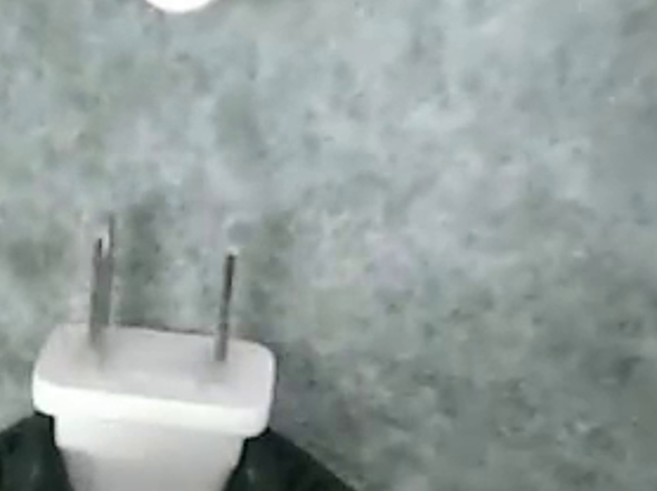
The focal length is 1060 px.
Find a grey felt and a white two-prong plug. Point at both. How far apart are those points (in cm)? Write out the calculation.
Grey felt: at (554, 126), depth ≈ 11.1 cm
White two-prong plug: at (154, 409), depth ≈ 10.7 cm
Difference across the image ≈ 5.0 cm
Depth difference = 11.1 - 10.7 = 0.4 cm
Straight-line distance = sqrt(difference across the image^2 + depth difference^2) = sqrt(5.0^2 + 0.4^2) = 5.0 cm
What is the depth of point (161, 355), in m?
0.112
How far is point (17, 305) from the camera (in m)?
0.115
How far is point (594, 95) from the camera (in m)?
0.110
